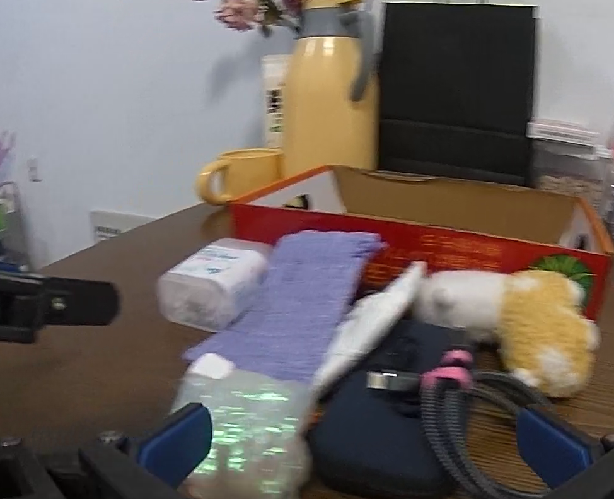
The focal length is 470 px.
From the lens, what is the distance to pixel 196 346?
330 millimetres

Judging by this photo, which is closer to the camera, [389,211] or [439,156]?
[389,211]

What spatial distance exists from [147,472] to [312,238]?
0.971 feet

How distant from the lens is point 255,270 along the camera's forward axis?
14.54 inches

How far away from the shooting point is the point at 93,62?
1226mm

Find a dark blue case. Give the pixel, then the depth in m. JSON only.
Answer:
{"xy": [378, 448], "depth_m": 0.194}

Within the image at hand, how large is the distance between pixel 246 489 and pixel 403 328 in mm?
139

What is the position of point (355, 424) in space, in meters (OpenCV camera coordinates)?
(0.022, 0.083, 0.210)

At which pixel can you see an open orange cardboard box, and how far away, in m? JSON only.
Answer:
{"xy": [427, 246], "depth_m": 0.357}

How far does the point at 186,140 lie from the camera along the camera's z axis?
3.657ft

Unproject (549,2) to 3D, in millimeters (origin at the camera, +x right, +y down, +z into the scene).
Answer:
(389, -431, 636)

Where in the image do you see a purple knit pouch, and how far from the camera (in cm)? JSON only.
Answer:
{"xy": [302, 309], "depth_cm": 32.5}

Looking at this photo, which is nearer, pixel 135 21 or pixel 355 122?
pixel 355 122

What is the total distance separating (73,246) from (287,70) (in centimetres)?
119.8

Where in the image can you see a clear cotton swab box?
(212,284)

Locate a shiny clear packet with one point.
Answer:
(245, 442)

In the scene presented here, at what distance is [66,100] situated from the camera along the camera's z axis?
133.7 cm

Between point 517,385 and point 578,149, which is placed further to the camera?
point 578,149

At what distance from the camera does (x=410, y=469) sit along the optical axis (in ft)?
0.595

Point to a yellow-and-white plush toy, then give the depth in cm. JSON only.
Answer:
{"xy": [527, 322], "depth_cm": 25.7}

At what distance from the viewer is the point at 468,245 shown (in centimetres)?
34.2

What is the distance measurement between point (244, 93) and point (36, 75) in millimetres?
972

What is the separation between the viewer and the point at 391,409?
216mm
